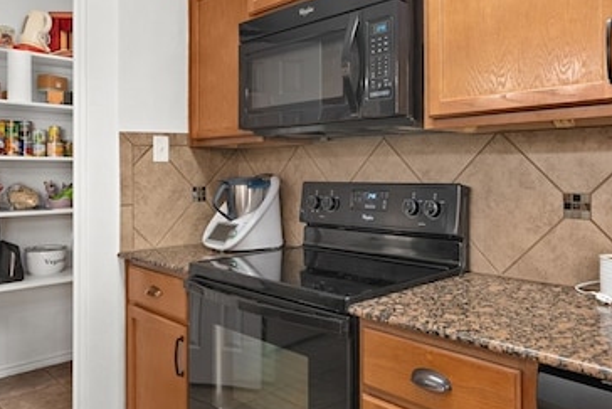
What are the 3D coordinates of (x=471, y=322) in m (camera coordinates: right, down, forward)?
(0.36, 0.25, 1.16)

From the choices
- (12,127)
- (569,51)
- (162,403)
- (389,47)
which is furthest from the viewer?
(12,127)

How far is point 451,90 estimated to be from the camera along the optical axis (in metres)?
1.44

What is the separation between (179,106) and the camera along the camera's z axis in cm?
246

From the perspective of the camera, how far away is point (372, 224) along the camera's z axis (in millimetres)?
1926

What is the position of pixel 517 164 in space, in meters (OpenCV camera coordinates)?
(0.65, -0.13, 1.61)

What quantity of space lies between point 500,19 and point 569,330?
766 mm

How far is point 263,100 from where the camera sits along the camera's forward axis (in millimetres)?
1915

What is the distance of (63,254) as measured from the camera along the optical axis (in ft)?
10.3

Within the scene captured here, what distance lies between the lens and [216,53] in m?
2.30

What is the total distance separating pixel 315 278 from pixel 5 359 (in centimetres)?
253

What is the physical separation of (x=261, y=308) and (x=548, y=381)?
82cm

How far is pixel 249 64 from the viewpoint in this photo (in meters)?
1.96

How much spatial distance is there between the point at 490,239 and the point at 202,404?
1.09 metres

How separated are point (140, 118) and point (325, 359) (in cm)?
145

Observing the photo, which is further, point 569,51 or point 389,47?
point 389,47

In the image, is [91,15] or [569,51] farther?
[91,15]

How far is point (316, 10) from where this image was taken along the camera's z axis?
65.3 inches

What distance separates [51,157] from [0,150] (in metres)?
0.25

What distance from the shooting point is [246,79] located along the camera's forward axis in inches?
77.7

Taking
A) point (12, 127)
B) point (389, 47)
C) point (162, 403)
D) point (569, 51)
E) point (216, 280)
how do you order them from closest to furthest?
point (569, 51) < point (389, 47) < point (216, 280) < point (162, 403) < point (12, 127)

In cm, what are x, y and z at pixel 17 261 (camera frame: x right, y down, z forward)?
(-158, 31, 298)

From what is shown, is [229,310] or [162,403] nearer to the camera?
[229,310]
